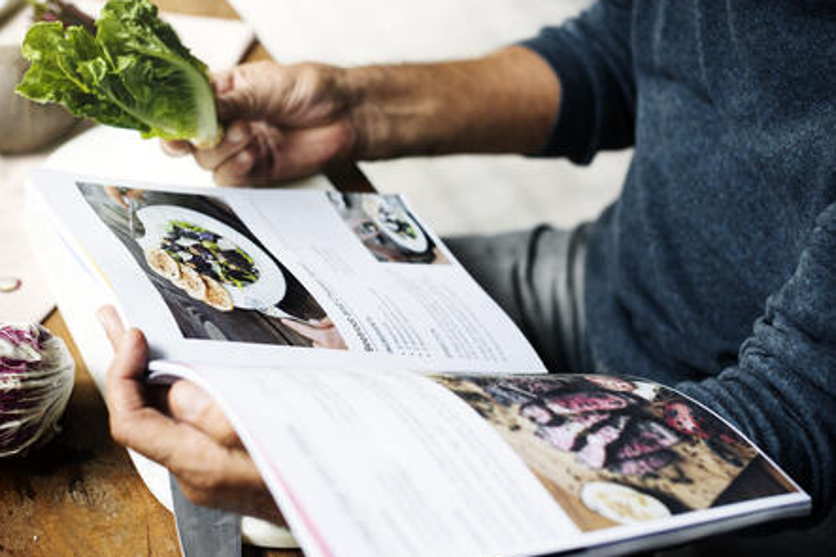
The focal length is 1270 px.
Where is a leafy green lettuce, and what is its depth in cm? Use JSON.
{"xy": [123, 70], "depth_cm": 81.8}
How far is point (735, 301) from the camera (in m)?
0.907
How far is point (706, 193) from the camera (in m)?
0.915
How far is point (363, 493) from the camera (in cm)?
59.9
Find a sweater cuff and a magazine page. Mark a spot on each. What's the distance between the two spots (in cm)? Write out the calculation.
Sweater cuff: pixel (570, 101), depth ≈ 105.0 cm
Magazine page: pixel (282, 276), depth ≈ 79.0 cm
Difference across the image ≈ 26.4 cm
Depth difference = 105.0 - 79.0 = 26.0 cm
Distance = sqrt(difference across the image^2 + depth difference^2) = sqrt(26.4^2 + 26.0^2) = 37.1 cm
